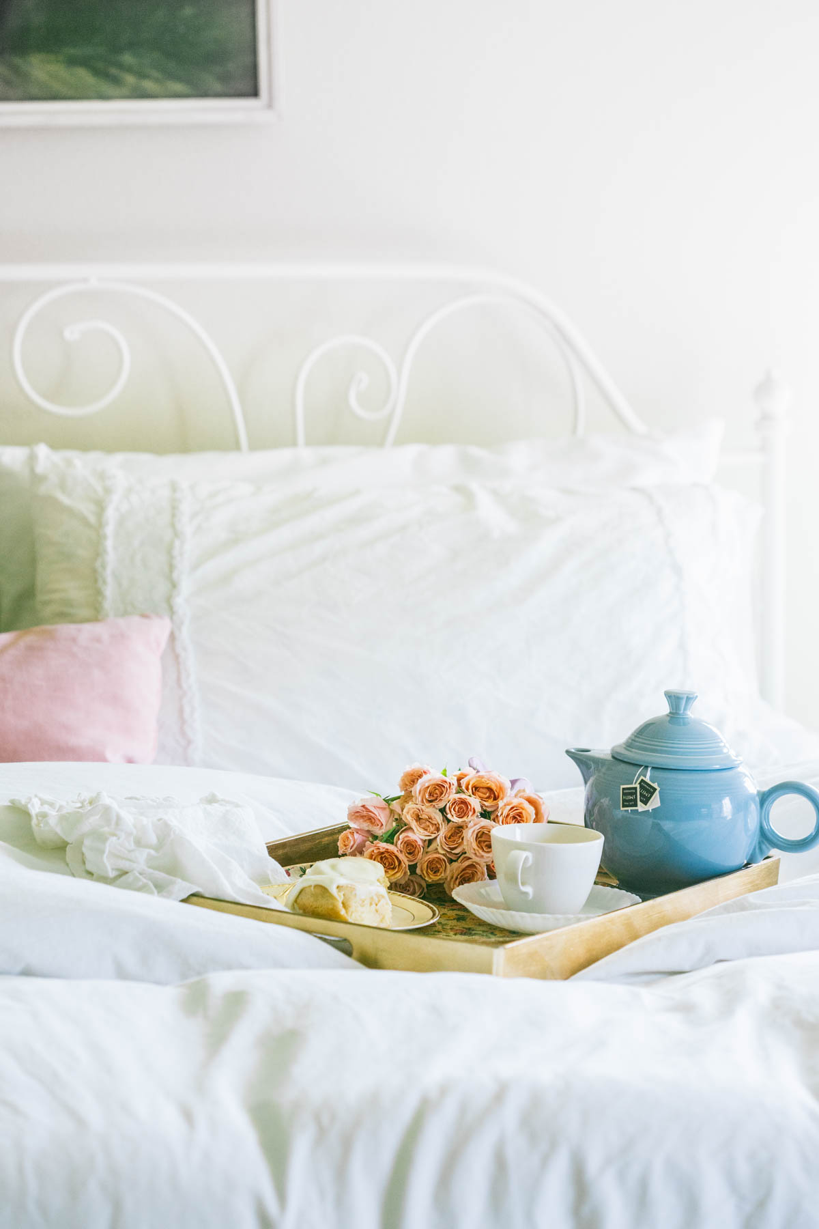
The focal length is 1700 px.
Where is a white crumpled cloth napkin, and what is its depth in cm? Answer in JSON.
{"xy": [158, 846], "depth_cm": 131.2}
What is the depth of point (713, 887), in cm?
136.7
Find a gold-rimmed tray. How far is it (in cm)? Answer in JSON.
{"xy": [496, 943], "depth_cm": 120.8}
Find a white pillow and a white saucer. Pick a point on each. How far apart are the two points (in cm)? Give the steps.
White pillow: pixel (407, 611), depth ~ 197.3 cm
White saucer: pixel (536, 923), depth ~ 125.7 cm
Offset across the image ~ 25.2 cm
Depth offset = 197.3 - 125.7 = 71.6 cm
Straight-line distance = sqrt(offset across the image**2 + depth offset**2) = sqrt(25.2**2 + 71.6**2) = 75.9 cm
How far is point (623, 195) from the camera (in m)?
2.624
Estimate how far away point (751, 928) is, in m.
1.249
